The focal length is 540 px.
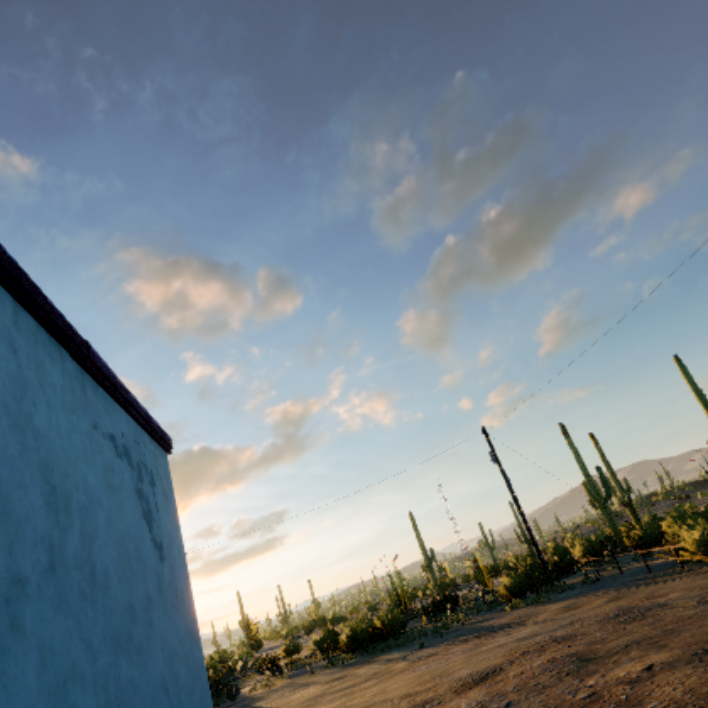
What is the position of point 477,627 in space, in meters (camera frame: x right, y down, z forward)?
(4.94, 11.02, 21.47)

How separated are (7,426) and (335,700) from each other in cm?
1478

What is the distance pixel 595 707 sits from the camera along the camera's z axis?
6560 millimetres

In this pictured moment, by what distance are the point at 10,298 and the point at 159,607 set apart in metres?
3.48

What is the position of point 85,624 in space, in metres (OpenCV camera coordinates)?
(-1.92, 1.94, 3.82)

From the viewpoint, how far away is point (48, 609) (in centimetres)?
337

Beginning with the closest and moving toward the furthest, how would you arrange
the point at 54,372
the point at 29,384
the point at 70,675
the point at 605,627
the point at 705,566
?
the point at 70,675 → the point at 29,384 → the point at 54,372 → the point at 605,627 → the point at 705,566

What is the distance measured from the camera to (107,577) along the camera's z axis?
14.6ft

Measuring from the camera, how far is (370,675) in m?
18.0

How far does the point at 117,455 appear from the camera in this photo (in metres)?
5.64

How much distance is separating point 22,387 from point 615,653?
979 cm

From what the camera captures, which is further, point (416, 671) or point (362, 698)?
point (416, 671)

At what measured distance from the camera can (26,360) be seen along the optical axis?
13.4ft

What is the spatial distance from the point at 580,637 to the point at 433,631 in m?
14.0

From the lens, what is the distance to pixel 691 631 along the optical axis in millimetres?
8896

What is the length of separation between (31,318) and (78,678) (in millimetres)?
2712

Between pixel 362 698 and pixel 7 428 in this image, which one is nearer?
pixel 7 428

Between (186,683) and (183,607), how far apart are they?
91cm

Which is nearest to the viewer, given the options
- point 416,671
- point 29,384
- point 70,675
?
point 70,675

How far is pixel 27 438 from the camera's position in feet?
12.3

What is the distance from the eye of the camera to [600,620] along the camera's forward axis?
43.0 ft

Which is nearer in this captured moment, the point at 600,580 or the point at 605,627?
the point at 605,627

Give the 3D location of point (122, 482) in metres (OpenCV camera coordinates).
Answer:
(-2.40, 1.34, 5.55)
